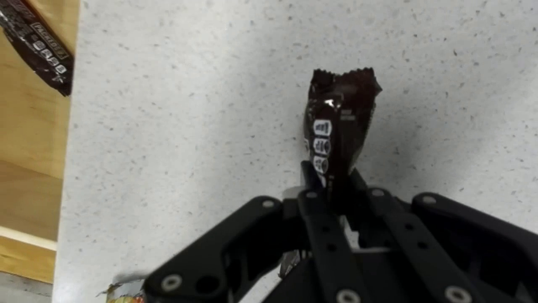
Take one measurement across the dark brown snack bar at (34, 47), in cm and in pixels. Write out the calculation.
Physical size: about 3.7 cm
Edges: (21, 58), (52, 32)
Size in pixels = sqrt((52 - 21)^2 + (58 - 32)^2) = 40 px
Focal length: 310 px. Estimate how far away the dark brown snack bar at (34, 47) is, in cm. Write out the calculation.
Distance = focal length * physical size / size in pixels = 310 * 3.7 / 40 = 28.7 cm
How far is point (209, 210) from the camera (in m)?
0.21
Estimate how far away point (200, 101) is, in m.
0.18
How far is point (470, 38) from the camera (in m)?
0.16
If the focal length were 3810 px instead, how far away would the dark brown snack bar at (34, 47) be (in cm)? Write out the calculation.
Distance = focal length * physical size / size in pixels = 3810 * 3.7 / 40 = 352.4 cm
